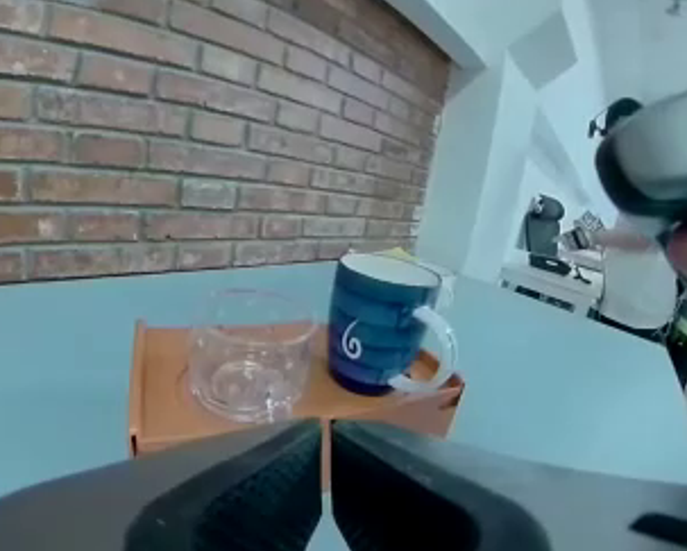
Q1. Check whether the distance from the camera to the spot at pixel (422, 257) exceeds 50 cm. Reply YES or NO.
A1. YES

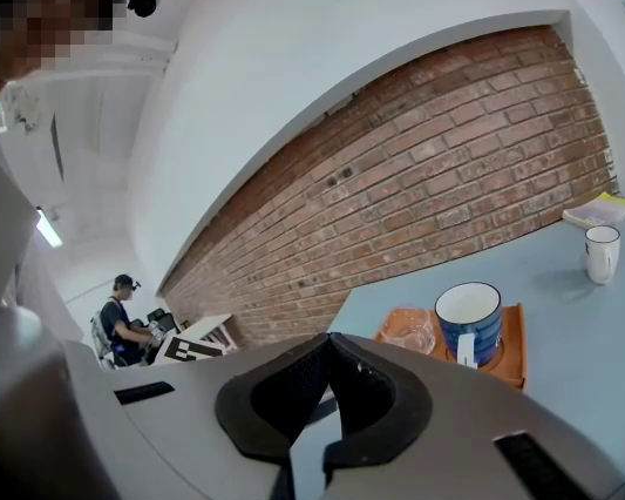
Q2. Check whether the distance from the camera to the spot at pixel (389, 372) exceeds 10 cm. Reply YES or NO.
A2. NO

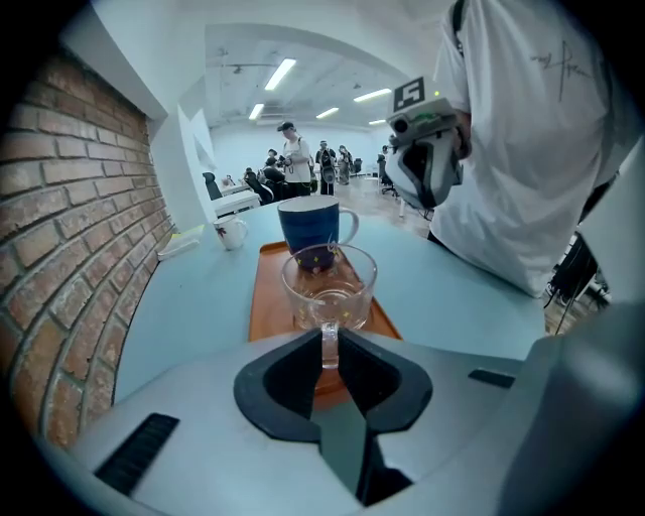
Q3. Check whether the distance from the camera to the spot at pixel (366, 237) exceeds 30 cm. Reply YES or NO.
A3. YES

